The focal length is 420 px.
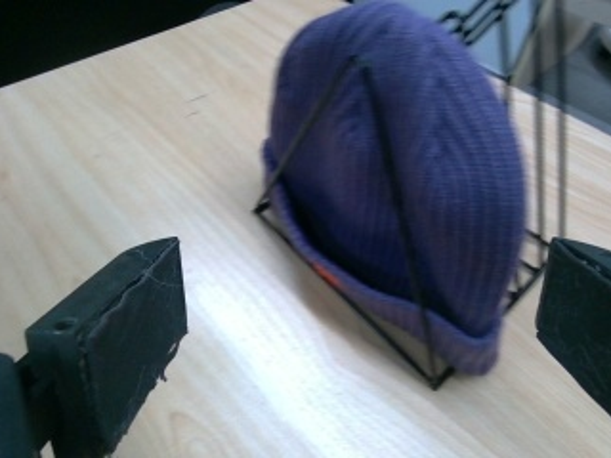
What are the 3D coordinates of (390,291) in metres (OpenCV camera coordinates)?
(0.053, 0.039, 0.256)

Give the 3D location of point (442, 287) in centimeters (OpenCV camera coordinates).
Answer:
(7.0, 3.0, 20.9)

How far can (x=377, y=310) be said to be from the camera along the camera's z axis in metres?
0.25

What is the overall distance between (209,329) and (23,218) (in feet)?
0.62

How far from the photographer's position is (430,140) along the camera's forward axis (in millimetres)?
175

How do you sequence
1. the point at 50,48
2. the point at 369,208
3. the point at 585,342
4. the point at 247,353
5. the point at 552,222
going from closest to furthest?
the point at 585,342, the point at 369,208, the point at 247,353, the point at 552,222, the point at 50,48

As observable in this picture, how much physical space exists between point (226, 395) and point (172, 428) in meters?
0.03

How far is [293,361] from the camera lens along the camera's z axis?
0.27 metres

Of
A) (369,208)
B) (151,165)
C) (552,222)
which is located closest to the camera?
(369,208)

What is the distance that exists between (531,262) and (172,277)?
303 millimetres

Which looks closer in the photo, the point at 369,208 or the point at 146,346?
the point at 146,346

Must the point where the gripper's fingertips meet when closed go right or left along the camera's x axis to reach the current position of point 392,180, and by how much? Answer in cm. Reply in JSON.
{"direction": "right", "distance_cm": 2.7}

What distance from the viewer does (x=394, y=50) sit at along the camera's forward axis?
0.567 ft

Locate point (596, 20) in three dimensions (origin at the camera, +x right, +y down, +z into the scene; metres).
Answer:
(0.825, -0.593, 1.126)

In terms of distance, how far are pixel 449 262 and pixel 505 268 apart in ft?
0.08

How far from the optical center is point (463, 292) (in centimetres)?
20.3

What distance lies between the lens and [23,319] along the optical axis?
289 millimetres

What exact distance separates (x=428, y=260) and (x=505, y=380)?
117 millimetres

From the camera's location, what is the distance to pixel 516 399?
25.1 centimetres

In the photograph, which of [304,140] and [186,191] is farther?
[186,191]

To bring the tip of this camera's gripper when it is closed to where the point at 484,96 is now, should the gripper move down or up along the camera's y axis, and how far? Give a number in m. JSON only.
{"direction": "up", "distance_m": 0.061}

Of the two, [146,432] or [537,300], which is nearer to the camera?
[146,432]

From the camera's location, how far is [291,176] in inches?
10.94

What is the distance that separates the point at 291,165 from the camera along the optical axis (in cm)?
26.9

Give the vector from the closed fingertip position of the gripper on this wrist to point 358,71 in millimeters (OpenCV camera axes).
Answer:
(9, -77, 73)

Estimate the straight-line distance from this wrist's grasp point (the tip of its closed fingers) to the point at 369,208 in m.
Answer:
0.12

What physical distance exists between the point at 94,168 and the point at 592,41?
2.01 meters
